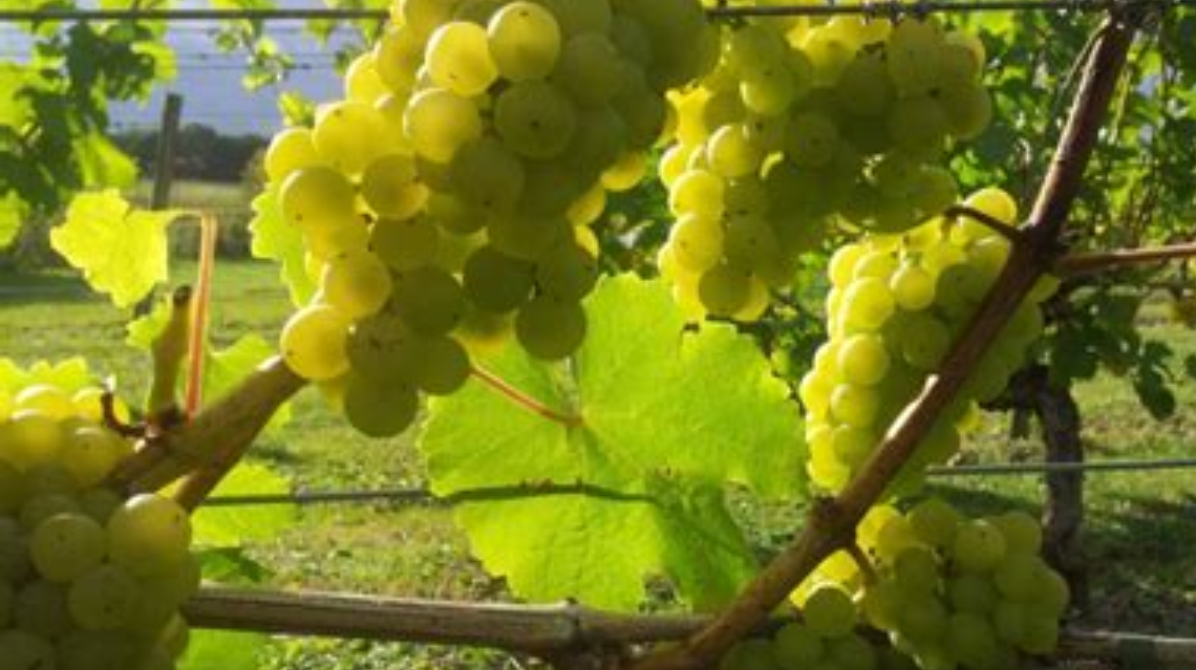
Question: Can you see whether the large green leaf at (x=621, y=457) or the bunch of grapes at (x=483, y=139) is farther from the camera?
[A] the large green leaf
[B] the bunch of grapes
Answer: A

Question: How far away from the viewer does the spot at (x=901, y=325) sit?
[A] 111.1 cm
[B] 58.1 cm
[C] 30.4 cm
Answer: B

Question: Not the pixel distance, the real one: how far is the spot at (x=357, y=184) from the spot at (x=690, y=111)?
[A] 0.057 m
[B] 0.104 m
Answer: B

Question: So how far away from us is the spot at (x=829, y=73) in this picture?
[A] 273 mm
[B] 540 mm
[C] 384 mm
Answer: B

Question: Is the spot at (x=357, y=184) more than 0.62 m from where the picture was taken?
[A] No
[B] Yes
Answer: A

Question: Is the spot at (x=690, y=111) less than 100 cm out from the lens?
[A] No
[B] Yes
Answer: B

